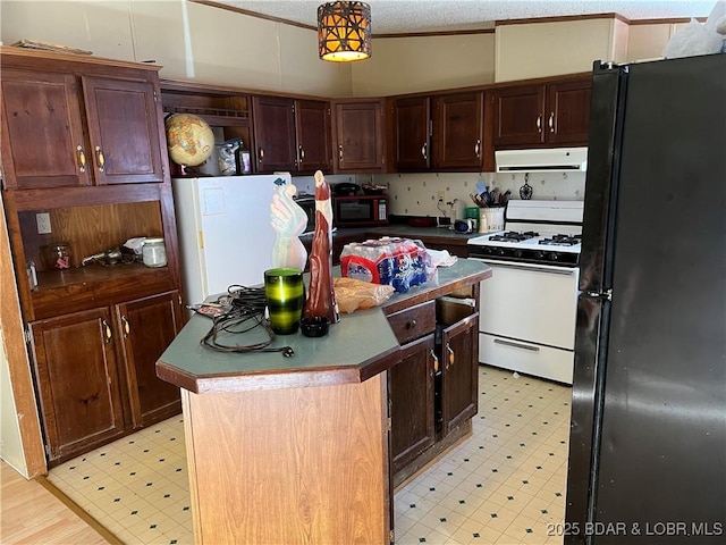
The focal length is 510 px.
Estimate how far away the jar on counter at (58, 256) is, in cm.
303.3
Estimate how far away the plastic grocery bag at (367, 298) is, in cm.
200.0
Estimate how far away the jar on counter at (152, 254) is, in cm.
308.4
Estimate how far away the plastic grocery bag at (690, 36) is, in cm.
123.3
